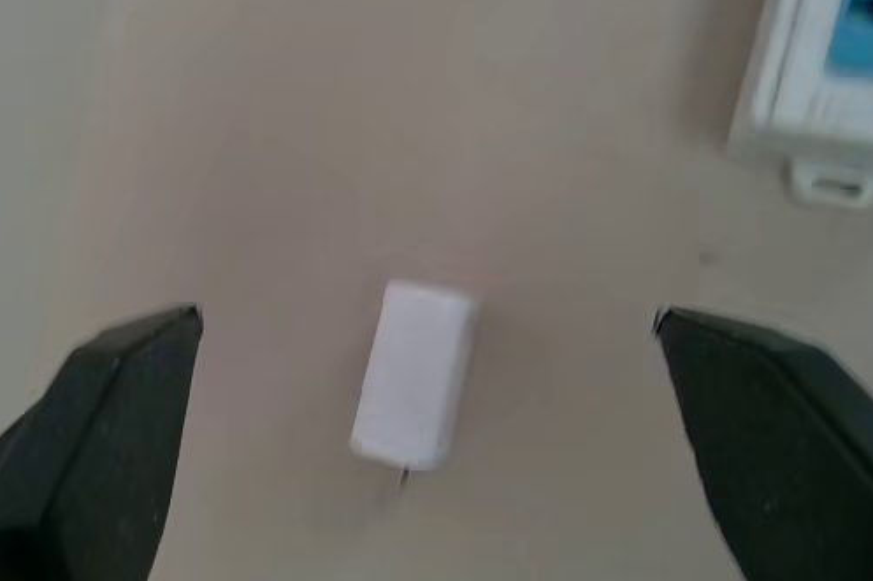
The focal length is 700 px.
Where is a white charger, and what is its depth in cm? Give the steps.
Pixel: (425, 327)
Endpoints: (395, 465), (435, 287)
Size in the image = √((435 − 395)² + (465 − 287)²) = 182 px
Actual size ≈ 4.8 cm
Depth = focal length × actual size / size in the image = 700 × 4.8 / 182 = 18.5 cm
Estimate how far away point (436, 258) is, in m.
0.208
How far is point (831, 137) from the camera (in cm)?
15.4
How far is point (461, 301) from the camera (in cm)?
18.1
